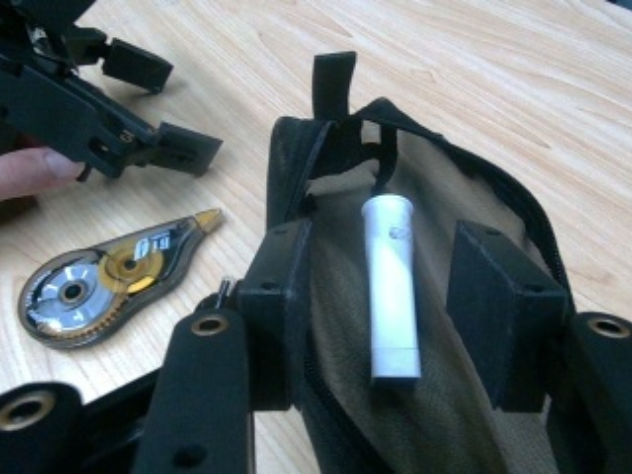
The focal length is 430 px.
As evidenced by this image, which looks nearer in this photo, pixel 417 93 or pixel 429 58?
pixel 417 93

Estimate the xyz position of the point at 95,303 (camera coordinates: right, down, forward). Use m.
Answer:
(-0.102, 0.031, 0.205)

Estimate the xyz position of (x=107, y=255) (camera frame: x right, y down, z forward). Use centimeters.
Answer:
(-10.2, 0.9, 21.7)

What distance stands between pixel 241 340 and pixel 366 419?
12.8 cm

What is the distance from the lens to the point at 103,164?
202 mm

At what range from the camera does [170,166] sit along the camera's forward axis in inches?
9.57

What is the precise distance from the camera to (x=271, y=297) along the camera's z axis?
7.3 cm

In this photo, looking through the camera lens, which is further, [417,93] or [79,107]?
[417,93]

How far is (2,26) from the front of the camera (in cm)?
19.3

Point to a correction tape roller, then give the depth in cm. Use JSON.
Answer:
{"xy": [109, 275], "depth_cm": 21.1}

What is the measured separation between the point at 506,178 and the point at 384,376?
89 mm

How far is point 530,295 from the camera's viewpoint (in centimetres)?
7.1

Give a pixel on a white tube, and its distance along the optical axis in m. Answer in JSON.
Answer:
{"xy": [392, 297], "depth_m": 0.184}

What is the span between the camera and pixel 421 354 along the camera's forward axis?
0.620ft

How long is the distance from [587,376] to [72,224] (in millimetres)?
261

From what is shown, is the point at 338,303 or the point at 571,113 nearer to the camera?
the point at 338,303

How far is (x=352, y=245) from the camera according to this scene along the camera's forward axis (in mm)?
224

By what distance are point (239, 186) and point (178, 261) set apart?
62mm

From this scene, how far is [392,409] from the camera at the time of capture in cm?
17.7
